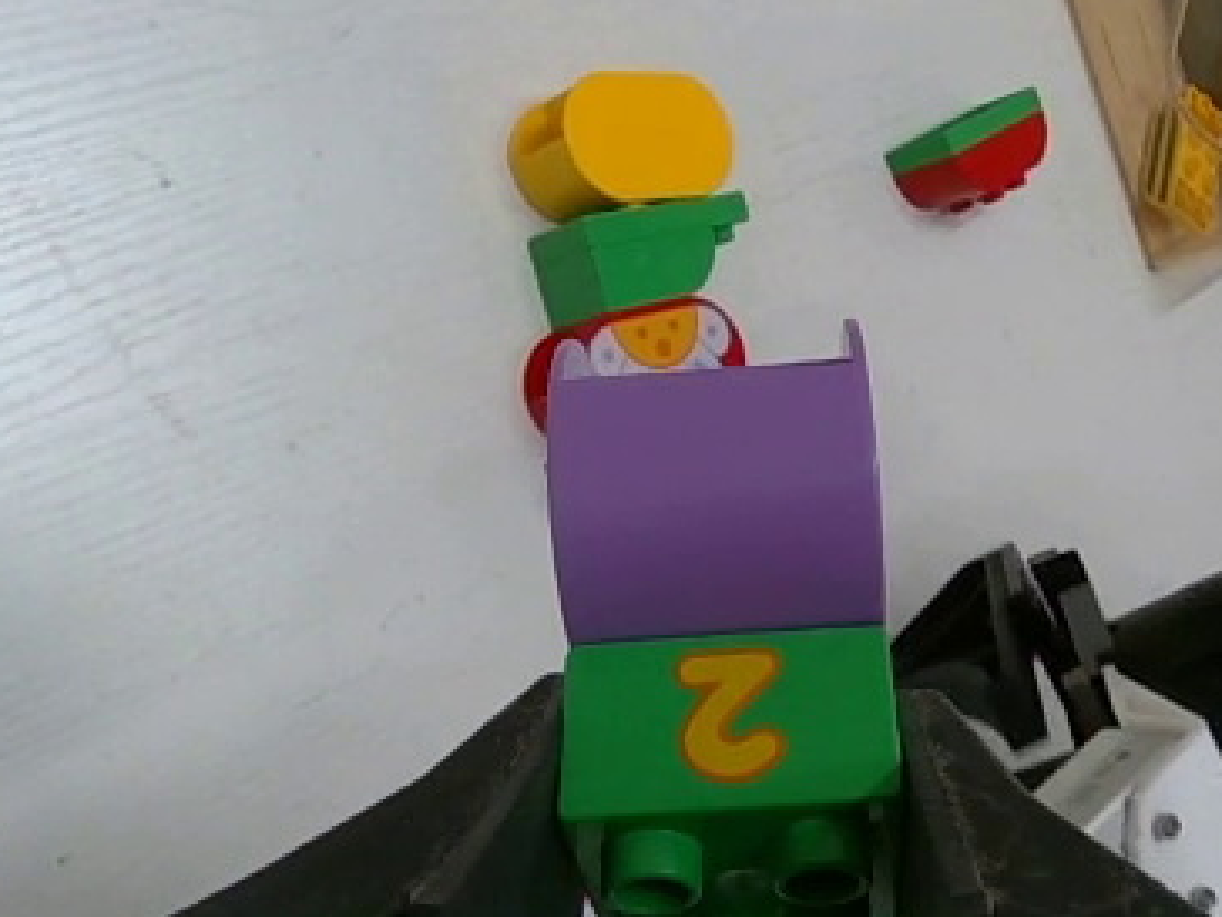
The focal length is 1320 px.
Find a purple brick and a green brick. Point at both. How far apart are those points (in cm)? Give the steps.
Purple brick: pixel (716, 502), depth: about 12.7 cm
Green brick: pixel (723, 831), depth: about 12.2 cm
Gap in the image plane: about 3.1 cm
Depth gap = 12.7 - 12.2 = 0.5 cm
Total distance = sqrt(gap in the image plane^2 + depth gap^2) = sqrt(3.1^2 + 0.5^2) = 3.1 cm
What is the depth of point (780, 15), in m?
0.479
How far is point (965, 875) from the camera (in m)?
0.090
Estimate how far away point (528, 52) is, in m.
0.408
